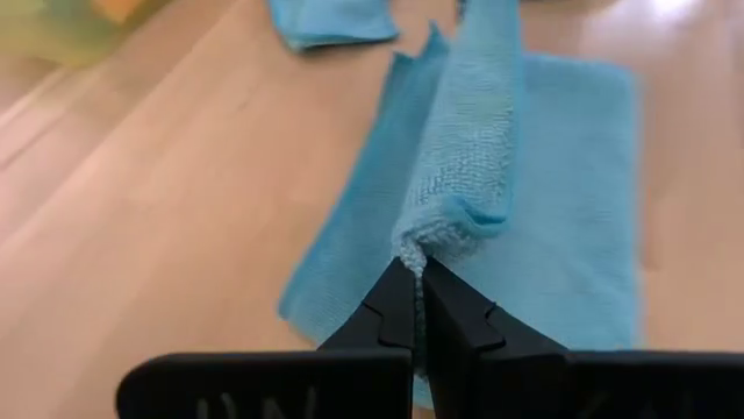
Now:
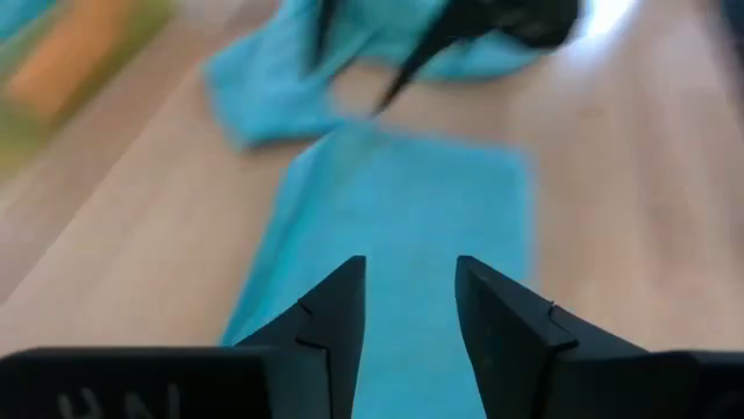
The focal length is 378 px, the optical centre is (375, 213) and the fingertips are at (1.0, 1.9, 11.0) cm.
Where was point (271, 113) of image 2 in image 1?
[327, 19]
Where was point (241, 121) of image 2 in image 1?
[294, 24]
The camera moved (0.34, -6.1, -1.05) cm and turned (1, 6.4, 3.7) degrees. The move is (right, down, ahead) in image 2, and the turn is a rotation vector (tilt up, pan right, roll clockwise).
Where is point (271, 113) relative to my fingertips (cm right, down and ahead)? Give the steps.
Match in image 1: (327, 19)
Lens distortion: small
Corrected for the turn = (327, 19) rotated by (-1, -6.4, -3.7) degrees = (271, 28)
Parallax in y = 28 - 113 = -85 px
Pixels from centre = 28 - 213 = -185 px
Depth = (focal length * move down - pixels from centre * move ahead) / parallax = (378 * (-6.1) - (-185) * (-1.05)) / (-85) = (-2305.8 - 194.25) / (-85) = -2500.05 / (-85) = 29.4 cm
Right of the camera = (x - centre x) * depth / focal length = (271 - 375) * 29.4 / 378 = -8.1 cm
Down from the camera = (y - centre y) * depth / focal length = (113 - 213) * 29.4 / 378 = -7.8 cm
Offset = (right, down, depth) - fingertips = (-8.1, -7.8, 29.4) - (1.0, 1.9, 11.0) = (-9.1, -9.7, 18.4) cm
Between the fingers? no
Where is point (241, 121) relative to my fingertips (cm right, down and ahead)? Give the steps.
Match in image 1: (294, 24)
Lens distortion: small
Corrected for the turn = (294, 24) rotated by (-1, -6.4, -3.7) degrees = (237, 33)
Parallax in y = 33 - 121 = -88 px
Pixels from centre = 33 - 213 = -180 px
Depth = (focal length * move down - pixels from centre * move ahead) / parallax = (378 * (-6.1) - (-180) * (-1.05)) / (-88) = (-2305.8 - 189) / (-88) = -2494.8 / (-88) = 28.4 cm
Right of the camera = (x - centre x) * depth / focal length = (241 - 375) * 28.4 / 378 = -10.1 cm
Down from the camera = (y - centre y) * depth / focal length = (121 - 213) * 28.4 / 378 = -6.9 cm
Offset = (right, down, depth) - fingertips = (-10.1, -6.9, 28.4) - (1.0, 1.9, 11.0) = (-11.1, -8.8, 17.4) cm
Between the fingers? no
